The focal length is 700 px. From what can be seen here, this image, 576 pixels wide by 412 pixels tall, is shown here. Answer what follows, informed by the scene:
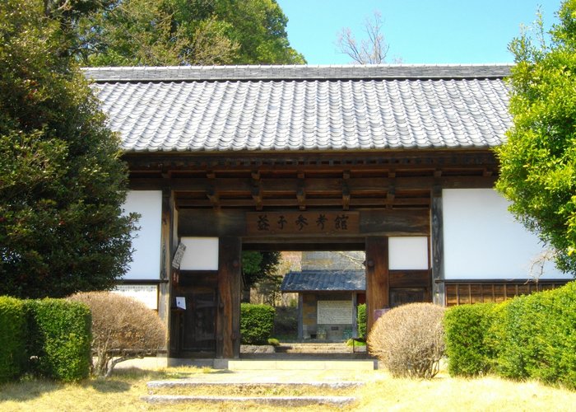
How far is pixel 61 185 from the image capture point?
8.33 meters

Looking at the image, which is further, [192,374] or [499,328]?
[192,374]

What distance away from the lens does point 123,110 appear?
1411 cm

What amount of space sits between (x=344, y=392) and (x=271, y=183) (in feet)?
17.2

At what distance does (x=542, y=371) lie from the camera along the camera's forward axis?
6957 mm

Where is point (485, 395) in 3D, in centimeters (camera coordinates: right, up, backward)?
(197, -188, -702)

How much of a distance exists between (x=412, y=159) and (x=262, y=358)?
16.9ft

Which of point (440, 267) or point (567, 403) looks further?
point (440, 267)

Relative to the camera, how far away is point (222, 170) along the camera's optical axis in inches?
486

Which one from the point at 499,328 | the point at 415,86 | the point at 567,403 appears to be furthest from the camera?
the point at 415,86

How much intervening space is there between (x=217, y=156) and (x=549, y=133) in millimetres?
5622

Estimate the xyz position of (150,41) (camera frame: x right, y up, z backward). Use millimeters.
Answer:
(-5201, 6232, -26750)

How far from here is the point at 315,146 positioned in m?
11.4

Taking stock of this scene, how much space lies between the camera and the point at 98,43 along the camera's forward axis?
2533cm

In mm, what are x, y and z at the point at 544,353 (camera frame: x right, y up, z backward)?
(2508, -1437, -6895)

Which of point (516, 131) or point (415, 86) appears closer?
point (516, 131)

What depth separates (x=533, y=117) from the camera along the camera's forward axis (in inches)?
318

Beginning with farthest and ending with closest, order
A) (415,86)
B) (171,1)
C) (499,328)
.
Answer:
(171,1), (415,86), (499,328)

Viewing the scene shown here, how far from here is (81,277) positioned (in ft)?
28.7

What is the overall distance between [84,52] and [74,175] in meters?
17.9

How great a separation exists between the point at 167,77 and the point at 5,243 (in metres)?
9.00

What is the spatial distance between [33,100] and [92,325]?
279 centimetres

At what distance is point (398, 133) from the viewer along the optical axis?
39.6 feet
